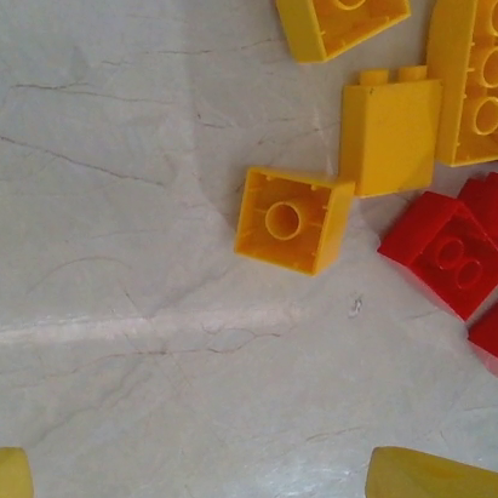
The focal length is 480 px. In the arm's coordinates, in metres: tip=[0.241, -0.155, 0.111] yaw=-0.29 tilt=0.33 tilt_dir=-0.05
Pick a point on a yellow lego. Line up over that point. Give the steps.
Yellow lego: pixel (484, 41)
Going straight down, the gripper lands at: (115, 297)
Gap right in the picture: about 0.128 m
Gap up in the picture: about 0.086 m
Picture right, in the arm's axes = (cos(yaw), sin(yaw)) = (cos(-0.29), sin(-0.29)) = (0.958, -0.286)
Picture up, in the arm's axes = (-sin(yaw), cos(yaw)) = (0.286, 0.958)
Move = gap right * picture right + gap up * picture up = 0.128 * (0.958, -0.286) + 0.086 * (0.286, 0.958) = (0.147, 0.046) m
Target = tip + move = (0.241, -0.155) + (0.147, 0.046) = (0.388, -0.109) m
Distance to move = sqrt(0.147^2 + 0.046^2) = 0.154 m
Lined up before the move (within 0.02 m)? 0.154 >= 0.02, so no
